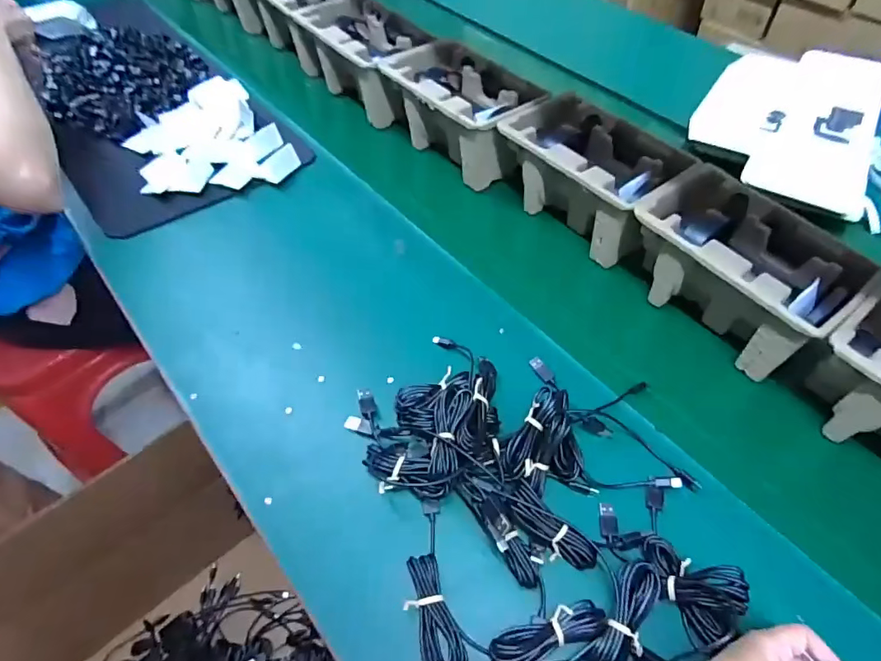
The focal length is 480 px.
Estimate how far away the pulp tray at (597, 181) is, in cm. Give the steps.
Edges: (498, 125), (637, 224)
Physical span ≈ 22.8 cm
Span in pixels = sqrt((637 - 498)^2 + (224 - 125)^2) = 171 px
Distance = focal length * physical span / span in pixels = 480 * 22.8 / 171 = 64.0 cm
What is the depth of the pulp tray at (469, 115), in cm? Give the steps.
Edges: (381, 74), (508, 147)
Physical span ≈ 22.0 cm
Span in pixels = sqrt((508 - 381)^2 + (147 - 74)^2) = 146 px
Distance = focal length * physical span / span in pixels = 480 * 22.0 / 146 = 72.3 cm
